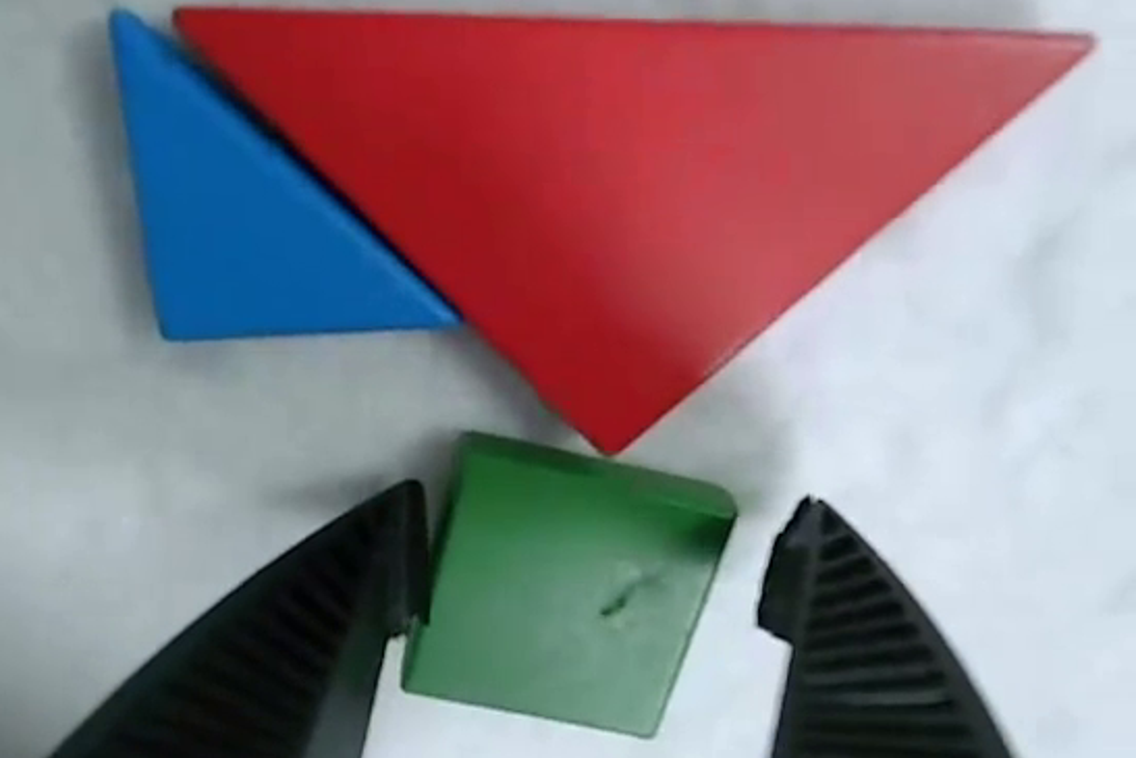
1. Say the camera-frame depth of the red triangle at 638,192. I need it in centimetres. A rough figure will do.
The depth is 10 centimetres.
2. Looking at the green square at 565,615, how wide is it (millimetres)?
It's about 35 millimetres across.
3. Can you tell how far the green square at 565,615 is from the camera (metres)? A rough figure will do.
The green square at 565,615 sits about 0.12 metres away.
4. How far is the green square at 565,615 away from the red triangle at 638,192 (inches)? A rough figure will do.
Somewhere around 2 inches.
